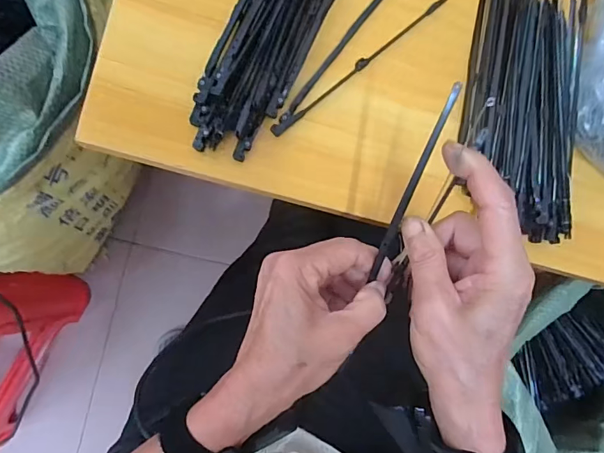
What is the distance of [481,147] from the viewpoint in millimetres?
338

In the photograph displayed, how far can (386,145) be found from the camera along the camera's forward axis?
0.332 metres

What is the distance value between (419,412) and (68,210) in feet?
1.661

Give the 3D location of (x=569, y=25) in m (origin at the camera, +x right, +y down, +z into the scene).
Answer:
(0.205, -0.152, 0.347)

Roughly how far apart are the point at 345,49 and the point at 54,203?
401 millimetres

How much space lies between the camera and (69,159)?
51.8cm

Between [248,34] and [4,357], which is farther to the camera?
[4,357]

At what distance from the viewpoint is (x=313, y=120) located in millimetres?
326

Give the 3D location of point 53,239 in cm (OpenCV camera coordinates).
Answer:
(-33.2, 2.0, 59.2)

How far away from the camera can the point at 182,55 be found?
1.044ft

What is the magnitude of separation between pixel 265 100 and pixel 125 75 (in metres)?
0.095

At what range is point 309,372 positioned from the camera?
0.754ft

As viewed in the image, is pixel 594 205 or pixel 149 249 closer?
pixel 594 205

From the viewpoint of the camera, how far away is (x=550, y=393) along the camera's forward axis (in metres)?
0.590

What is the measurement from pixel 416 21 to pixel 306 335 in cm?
25.9

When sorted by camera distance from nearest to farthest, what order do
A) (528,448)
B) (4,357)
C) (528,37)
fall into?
1. (528,37)
2. (528,448)
3. (4,357)

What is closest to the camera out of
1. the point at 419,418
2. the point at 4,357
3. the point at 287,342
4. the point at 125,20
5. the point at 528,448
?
the point at 287,342

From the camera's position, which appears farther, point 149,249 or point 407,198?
point 149,249

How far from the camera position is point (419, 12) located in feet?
1.146

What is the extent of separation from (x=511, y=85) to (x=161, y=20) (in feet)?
0.852

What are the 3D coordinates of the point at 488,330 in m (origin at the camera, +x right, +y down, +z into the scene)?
(0.094, 0.053, 0.214)

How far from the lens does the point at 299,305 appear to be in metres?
0.232

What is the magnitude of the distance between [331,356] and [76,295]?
0.616 m
